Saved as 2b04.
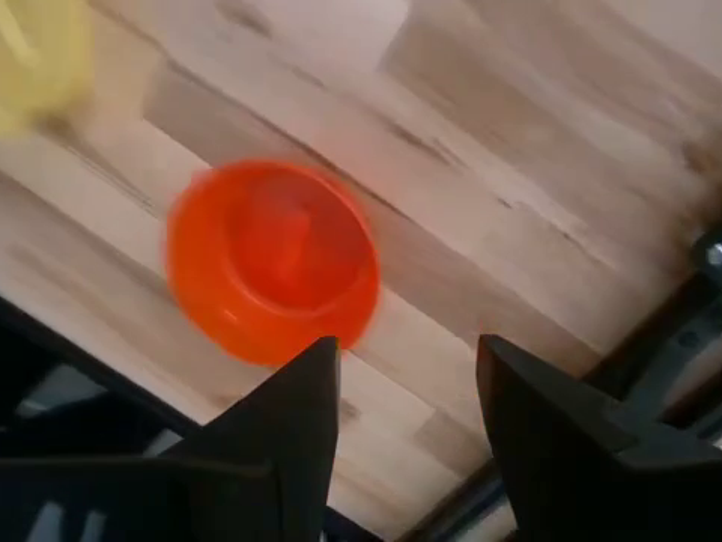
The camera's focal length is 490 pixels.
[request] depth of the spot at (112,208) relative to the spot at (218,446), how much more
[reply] My estimate is 25.6 centimeters.
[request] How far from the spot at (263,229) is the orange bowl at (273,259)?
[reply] Looks like 2.0 centimeters.
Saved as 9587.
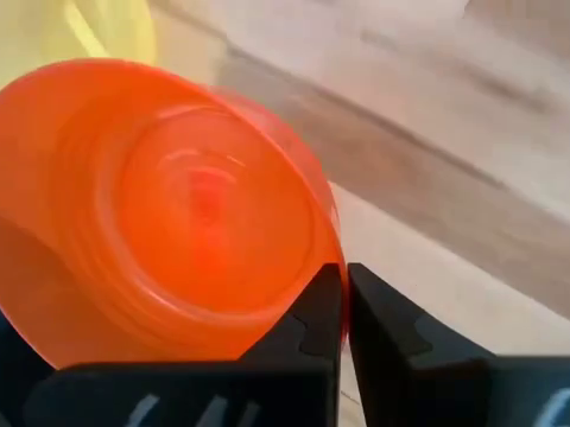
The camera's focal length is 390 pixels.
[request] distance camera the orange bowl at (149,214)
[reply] It's 15.0 centimeters away.
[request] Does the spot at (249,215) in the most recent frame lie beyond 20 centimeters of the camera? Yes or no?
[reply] No
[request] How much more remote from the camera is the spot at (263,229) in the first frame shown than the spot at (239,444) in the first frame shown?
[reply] The spot at (263,229) in the first frame shown is farther by 24.1 centimeters.
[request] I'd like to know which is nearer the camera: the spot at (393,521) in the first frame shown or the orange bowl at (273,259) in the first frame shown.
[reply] Going with the orange bowl at (273,259) in the first frame shown.
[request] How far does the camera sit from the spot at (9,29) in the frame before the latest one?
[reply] That's 28.1 centimeters.
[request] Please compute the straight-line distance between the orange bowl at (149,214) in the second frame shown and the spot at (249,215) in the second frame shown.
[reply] roughly 4.0 centimeters
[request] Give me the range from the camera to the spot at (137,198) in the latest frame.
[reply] Looks like 14.9 centimeters.
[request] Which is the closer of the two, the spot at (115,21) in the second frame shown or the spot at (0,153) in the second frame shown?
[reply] That would be the spot at (0,153) in the second frame shown.
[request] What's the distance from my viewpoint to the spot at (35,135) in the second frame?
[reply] Roughly 12.4 centimeters.
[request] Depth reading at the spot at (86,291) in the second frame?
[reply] About 14.8 centimeters.
